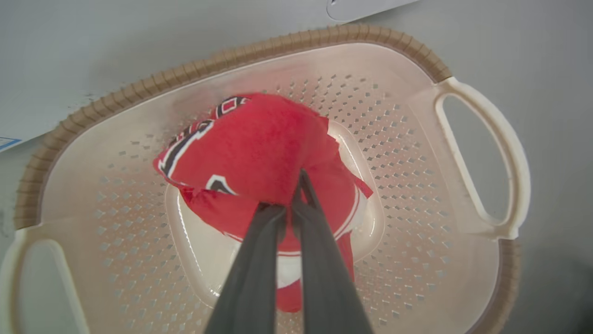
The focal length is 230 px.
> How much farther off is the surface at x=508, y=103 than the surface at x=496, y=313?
approx. 6.8 inches
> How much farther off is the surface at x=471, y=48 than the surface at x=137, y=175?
approx. 4.6 inches
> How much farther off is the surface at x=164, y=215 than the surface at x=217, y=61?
approx. 3.6 inches
